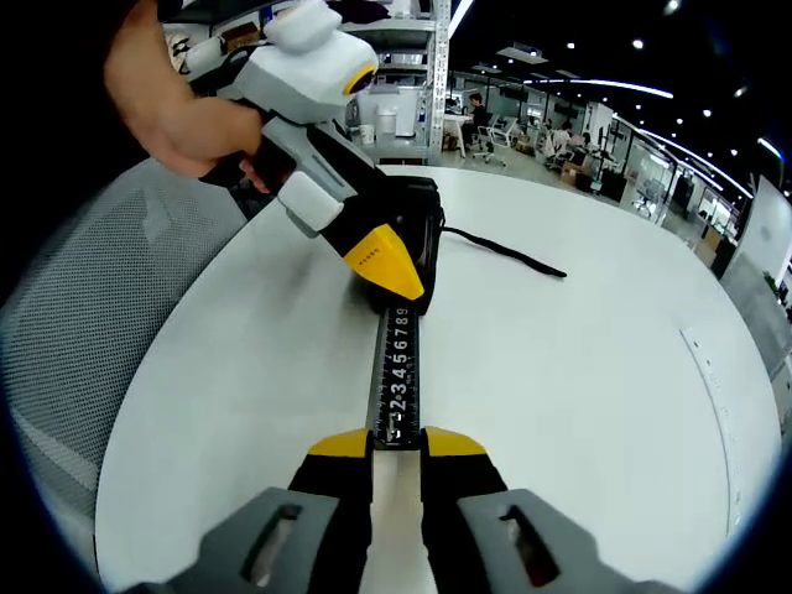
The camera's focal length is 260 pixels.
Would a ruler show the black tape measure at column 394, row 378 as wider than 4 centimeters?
No
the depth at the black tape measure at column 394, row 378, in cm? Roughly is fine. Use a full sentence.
The estimated depth of the black tape measure at column 394, row 378 from the camera is 14 centimeters.
